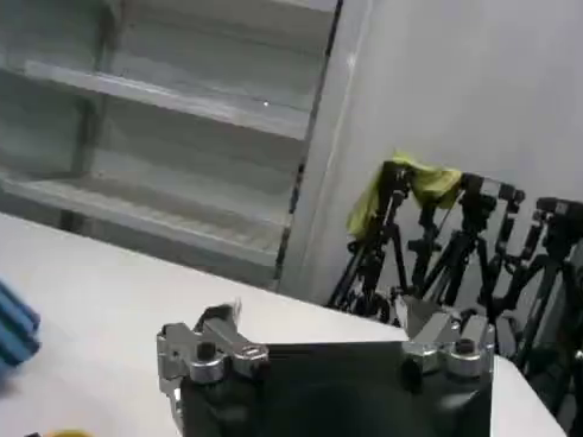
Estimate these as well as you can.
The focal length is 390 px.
**Is the spot at pixel column 338, row 308 more distant from the camera than 5 ft? True or false?**
false

**Is the spot at pixel column 254, row 249 more distant from the camera than 7 ft? True or false?**
false

**Is the spot at pixel column 203, row 69 more distant from the camera than 2 ft? True or false?**
true

**Is the spot at pixel column 482, row 169 more distant from the camera than 3 ft? True or false?**
true

**Is the spot at pixel column 164, row 217 more distant from the camera than 10 ft? True or false?**
false

**Is the spot at pixel column 239, row 106 more distant from the camera than 8 ft? True or false?**
false

**How far into the scene is the spot at pixel column 191, row 78, counting from the camera? Round it. Answer in a sentence.**
The camera is 5 ft from the spot at pixel column 191, row 78.

**The spot at pixel column 191, row 78 from the spot at pixel column 338, row 308, distance? Round it. Answer in a sentence.**
They're about 3 ft apart.

